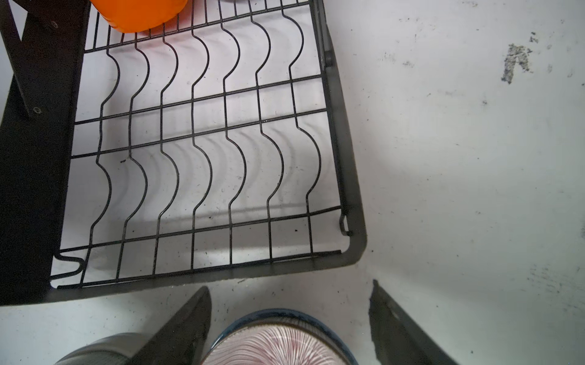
Once the photo is flipped left to right, which side of the frame holds the dish rack @ (x=177, y=166), right or left?
right

If the dish rack @ (x=177, y=166) were pushed directly away from the centre of the photo, which way would it move in the image, left or right?
left

